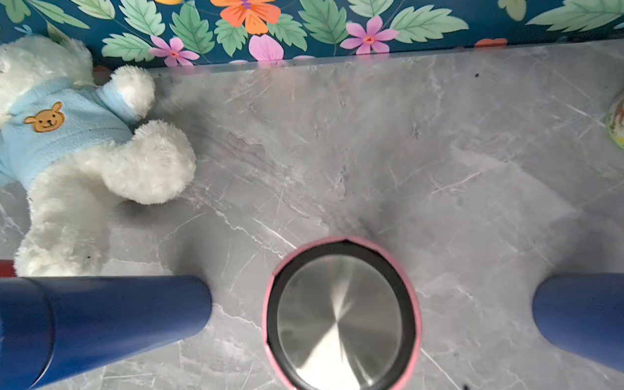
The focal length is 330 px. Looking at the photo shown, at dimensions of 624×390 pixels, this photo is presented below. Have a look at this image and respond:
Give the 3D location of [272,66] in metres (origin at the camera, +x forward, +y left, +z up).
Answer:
(0.422, 0.049, 0.145)

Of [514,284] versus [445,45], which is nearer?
[514,284]

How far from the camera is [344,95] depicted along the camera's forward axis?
0.395 meters

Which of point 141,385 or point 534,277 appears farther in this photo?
point 141,385

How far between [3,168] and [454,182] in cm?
46.6

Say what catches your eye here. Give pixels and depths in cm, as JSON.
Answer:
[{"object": "pink thermos", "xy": [342, 324], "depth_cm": 12.4}, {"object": "white teddy bear", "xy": [61, 143], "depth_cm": 33.2}]

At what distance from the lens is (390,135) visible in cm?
37.5

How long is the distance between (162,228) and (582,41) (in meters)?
0.491

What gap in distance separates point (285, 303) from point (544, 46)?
0.387 metres

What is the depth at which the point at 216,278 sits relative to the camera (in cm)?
36.9

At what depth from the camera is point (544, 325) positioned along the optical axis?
0.296m

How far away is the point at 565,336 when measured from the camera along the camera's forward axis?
27.0 centimetres

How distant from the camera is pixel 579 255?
1.044 ft

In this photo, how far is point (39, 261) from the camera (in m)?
0.271

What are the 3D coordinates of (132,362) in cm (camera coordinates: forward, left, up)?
(36.2, 20.9, -18.3)

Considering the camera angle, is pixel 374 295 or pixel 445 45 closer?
pixel 374 295

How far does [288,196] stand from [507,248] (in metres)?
0.225

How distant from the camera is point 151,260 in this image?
0.386 metres
